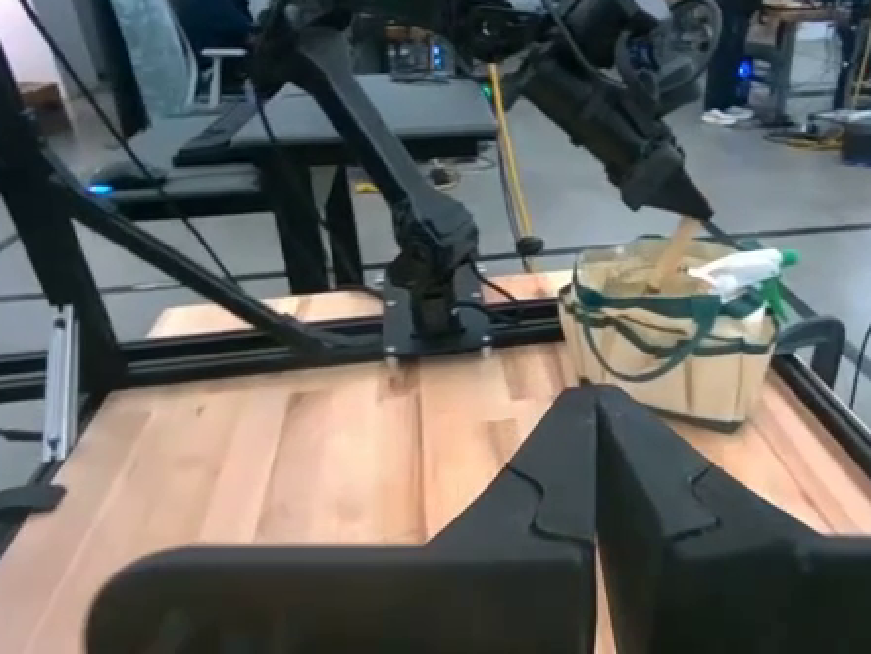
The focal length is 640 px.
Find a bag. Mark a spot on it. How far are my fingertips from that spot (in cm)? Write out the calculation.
Where the fingertips would meet: pixel (591, 412), depth ≈ 10.9 cm
Bag: pixel (677, 346), depth ≈ 56.6 cm
Ahead = object depth - fingertip depth = 56.6 - 10.9 = 45.7 cm
Right of the fingertips ≈ 12.1 cm
Down from the fingertips ≈ 2.0 cm
Distance = sqrt(ahead^2 + right^2 + down^2) = sqrt(45.7^2 + 12.1^2 + 2.0^2) = 47.3 cm
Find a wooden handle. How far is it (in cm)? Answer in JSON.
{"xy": [667, 262], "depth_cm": 66.7}
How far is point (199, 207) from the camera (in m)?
1.092
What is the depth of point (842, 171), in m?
4.032
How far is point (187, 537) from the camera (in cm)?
51.4
